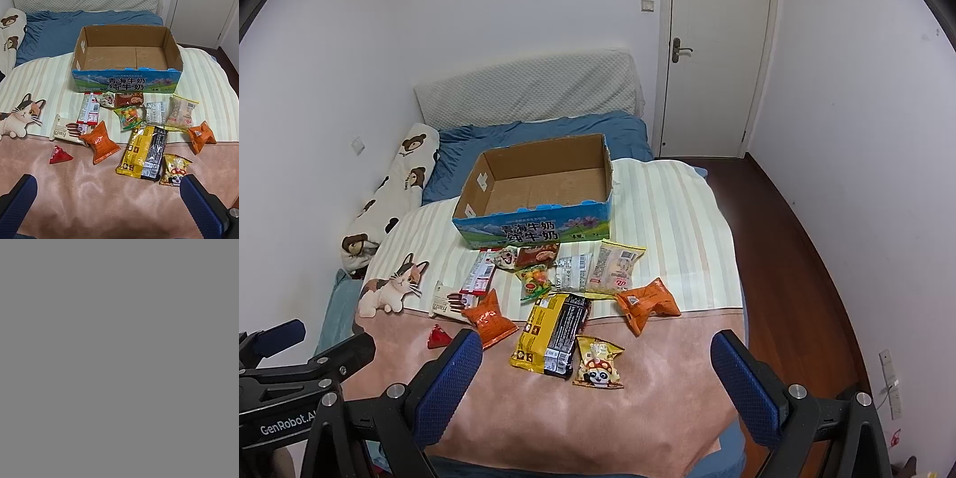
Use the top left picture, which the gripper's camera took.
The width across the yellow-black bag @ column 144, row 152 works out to 10 cm.
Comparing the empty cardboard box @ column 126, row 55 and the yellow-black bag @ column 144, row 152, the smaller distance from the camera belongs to the yellow-black bag.
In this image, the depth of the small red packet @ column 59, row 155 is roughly 46 cm.
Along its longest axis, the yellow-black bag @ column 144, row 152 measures 15 cm.
